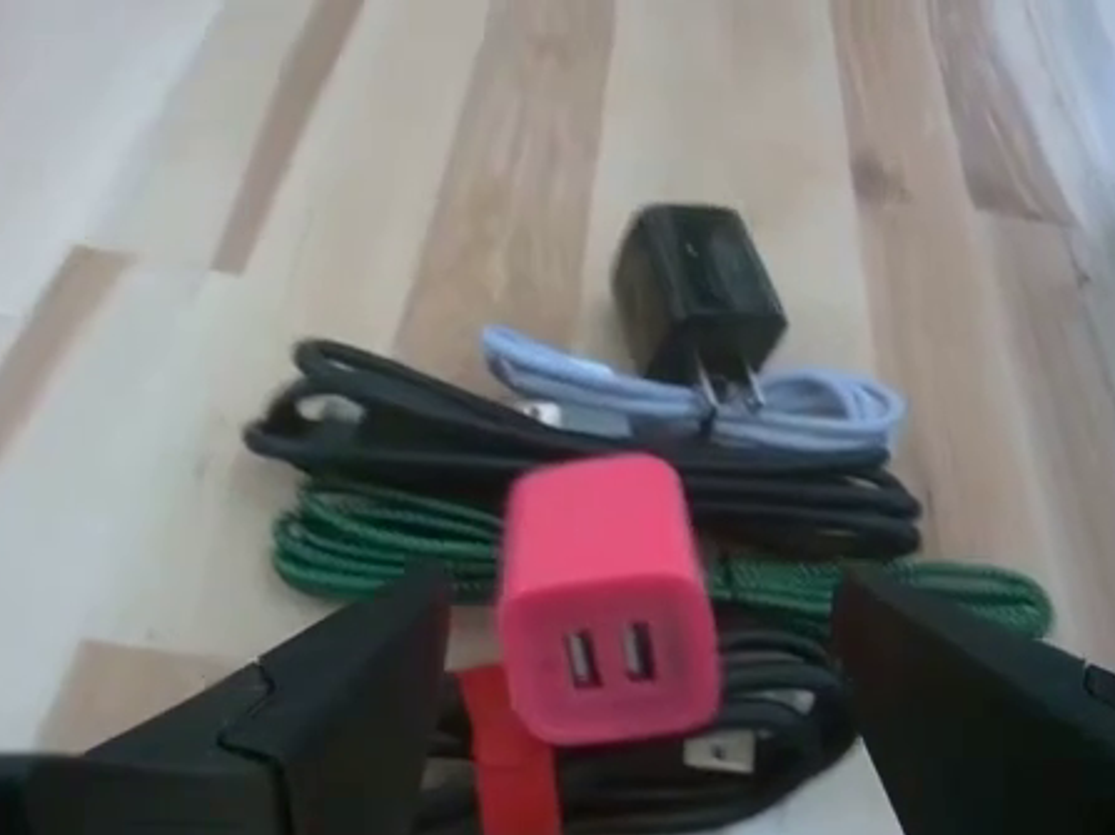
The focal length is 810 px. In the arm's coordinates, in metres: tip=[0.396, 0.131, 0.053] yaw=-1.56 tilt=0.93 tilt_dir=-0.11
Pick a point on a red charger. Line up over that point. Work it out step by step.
Red charger: at (602, 599)
Going straight down, the gripper lands at: (621, 633)
Offset right in the picture ~ -0.004 m
Offset up in the picture ~ 0.005 m
Picture right, in the arm's axes = (cos(yaw), sin(yaw)) = (cos(-1.56), sin(-1.56)) = (0.011, -1.000)
Picture up, in the arm's axes = (-sin(yaw), cos(yaw)) = (1.000, 0.011)
Move = offset right * picture right + offset up * picture up = -0.004 * (0.011, -1.000) + 0.005 * (1.000, 0.011) = (0.005, 0.004) m
Target = tip + move = (0.396, 0.131) + (0.005, 0.004) = (0.401, 0.135) m
Distance to move = sqrt(0.005**2 + 0.004**2) = 0.006 m
Already lined up (within 0.02 m)? 0.006 < 0.02, so yes
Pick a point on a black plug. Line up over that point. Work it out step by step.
Black plug: at (697, 295)
Going straight down, the gripper lands at: (621, 633)
Offset right in the picture ~ 0.026 m
Offset up in the picture ~ 0.094 m
Picture right, in the arm's axes = (cos(yaw), sin(yaw)) = (cos(-1.56), sin(-1.56)) = (0.011, -1.000)
Picture up, in the arm's axes = (-sin(yaw), cos(yaw)) = (1.000, 0.011)
Move = offset right * picture right + offset up * picture up = 0.026 * (0.011, -1.000) + 0.094 * (1.000, 0.011) = (0.094, -0.025) m
Target = tip + move = (0.396, 0.131) + (0.094, -0.025) = (0.490, 0.106) m
Distance to move = sqrt(0.094**2 + (-0.025)**2) = 0.097 m
Already lined up (within 0.02 m)? 0.097 >= 0.02, so no
